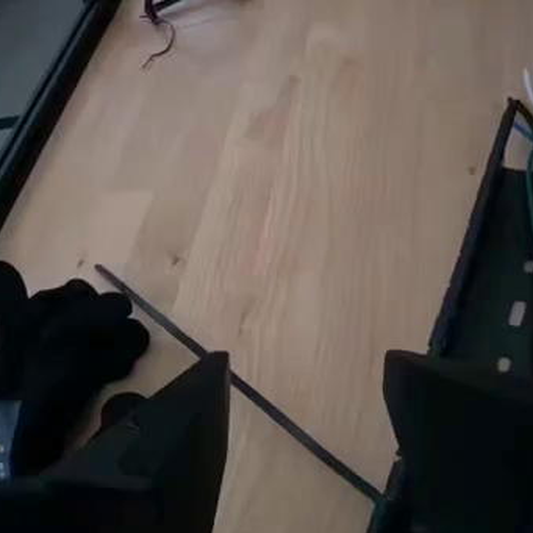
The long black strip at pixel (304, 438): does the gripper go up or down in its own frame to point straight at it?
Down.
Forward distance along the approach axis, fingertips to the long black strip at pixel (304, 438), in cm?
9 cm.
